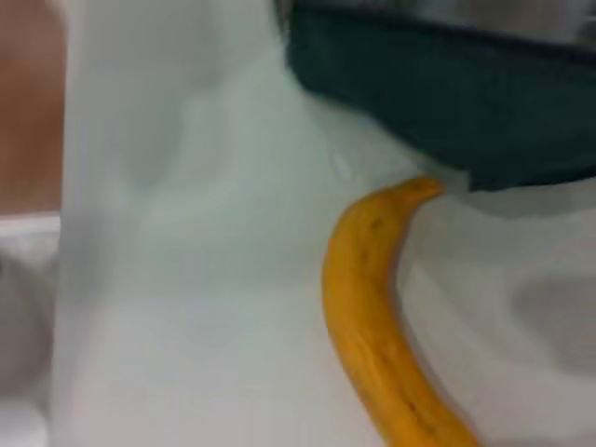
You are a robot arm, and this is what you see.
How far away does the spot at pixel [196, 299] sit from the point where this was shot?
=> 33.9cm
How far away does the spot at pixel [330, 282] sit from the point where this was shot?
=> 30.7cm
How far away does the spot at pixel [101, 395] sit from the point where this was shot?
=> 32.8cm
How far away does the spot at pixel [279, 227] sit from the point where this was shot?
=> 34.7cm
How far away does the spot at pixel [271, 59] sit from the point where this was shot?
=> 38.0cm
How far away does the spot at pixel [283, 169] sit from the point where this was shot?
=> 35.8cm
